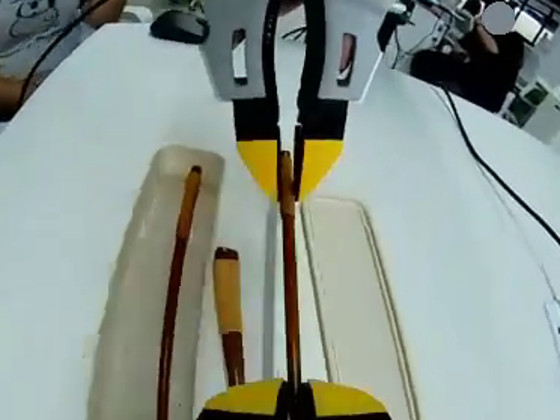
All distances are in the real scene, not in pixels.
Measured point to point, pixel x=277, y=371 and pixel x=70, y=17 are 0.732 meters apart.
Of pixel x=432, y=26 and pixel x=277, y=371, the one in front from the camera's view is pixel x=277, y=371.
Pixel x=184, y=21 appears at a camera distance of 0.380 meters.
Measured from the camera, pixel x=471, y=122 is 0.477 meters away.
Depth comparison of pixel x=362, y=381 and pixel x=502, y=127: the farther is pixel x=502, y=127.
The depth at pixel x=70, y=17 is 0.463 meters.
